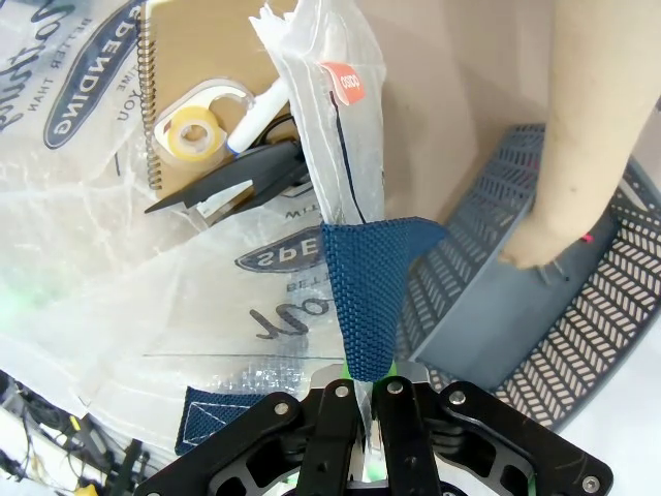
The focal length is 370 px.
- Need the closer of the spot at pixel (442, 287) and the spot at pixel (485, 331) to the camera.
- Pretty sure it's the spot at pixel (442, 287).
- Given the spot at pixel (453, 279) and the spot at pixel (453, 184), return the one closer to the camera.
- The spot at pixel (453, 279) is nearer the lens.
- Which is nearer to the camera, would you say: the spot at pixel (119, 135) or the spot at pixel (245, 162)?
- Closer: the spot at pixel (245, 162)
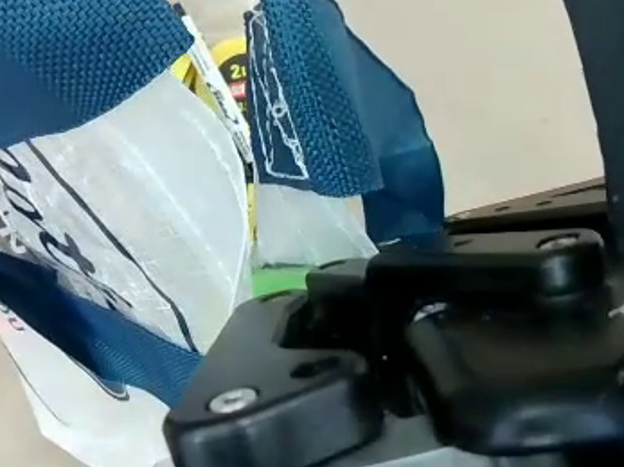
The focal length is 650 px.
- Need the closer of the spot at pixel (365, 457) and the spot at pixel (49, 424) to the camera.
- Pretty sure it's the spot at pixel (365, 457).
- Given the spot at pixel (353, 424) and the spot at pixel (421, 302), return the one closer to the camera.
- The spot at pixel (353, 424) is nearer the lens.
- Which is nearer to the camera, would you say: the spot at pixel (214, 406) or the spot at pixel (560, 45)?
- Closer: the spot at pixel (214, 406)
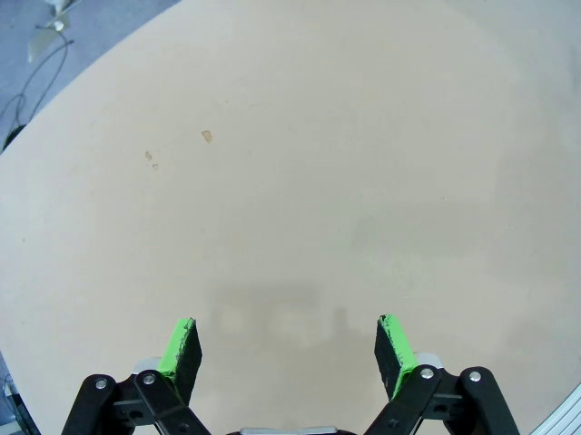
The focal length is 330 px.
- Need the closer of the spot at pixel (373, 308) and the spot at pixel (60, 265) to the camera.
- Pretty sure it's the spot at pixel (373, 308).
